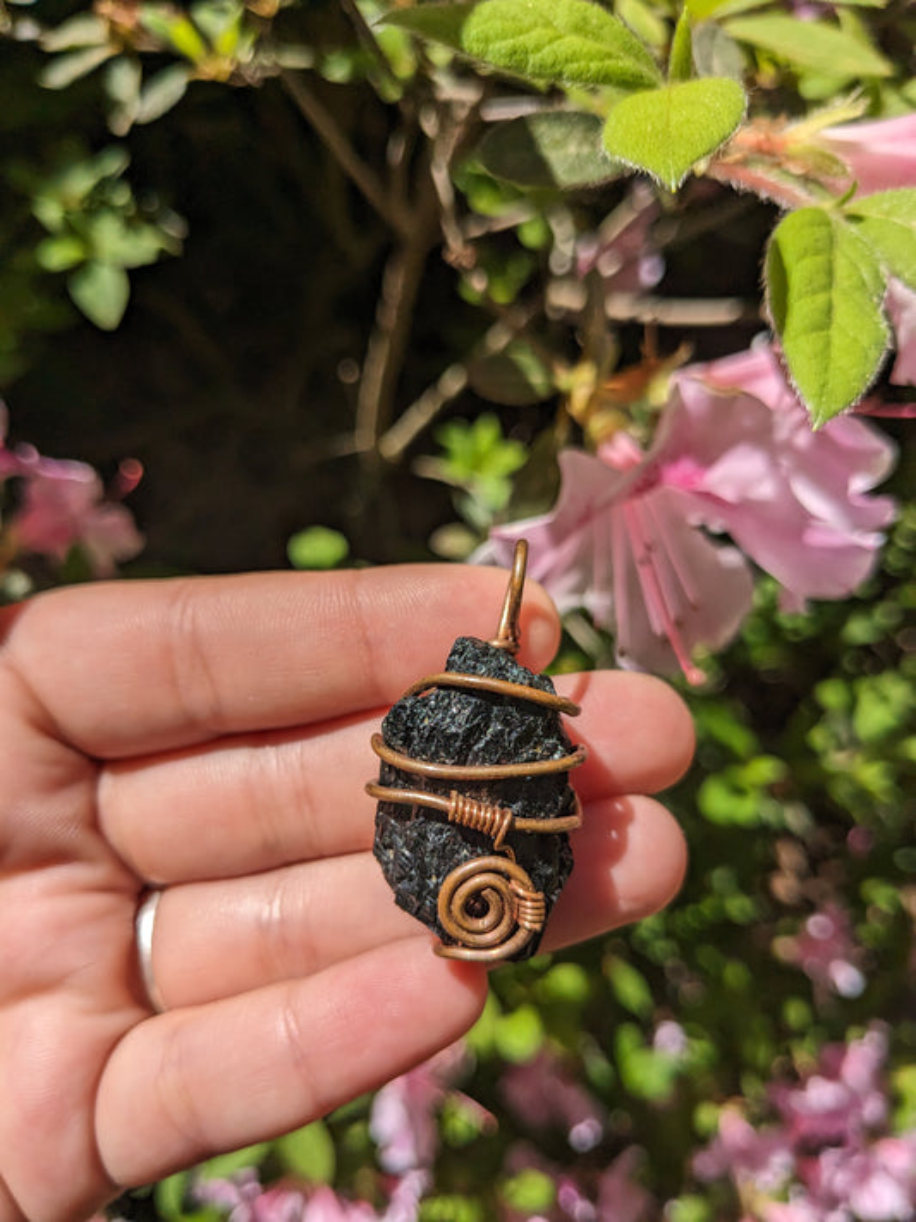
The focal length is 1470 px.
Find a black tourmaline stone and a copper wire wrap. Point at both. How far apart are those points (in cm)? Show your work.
Black tourmaline stone: at (471, 743), depth ≈ 17.7 cm
Copper wire wrap: at (487, 880), depth ≈ 17.7 cm
Gap in the image plane ≈ 1.7 cm
Depth gap = 17.7 − 17.7 = 0.0 cm
Total distance = √(gap in the image plane² + depth gap²) = √(1.7² + 0.0²) = 1.7 cm
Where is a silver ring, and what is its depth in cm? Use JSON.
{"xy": [146, 947], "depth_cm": 21.8}
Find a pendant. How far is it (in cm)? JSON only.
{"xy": [480, 796], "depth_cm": 17.7}
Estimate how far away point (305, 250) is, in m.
0.294
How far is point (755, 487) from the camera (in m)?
0.180
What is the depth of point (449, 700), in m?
0.178
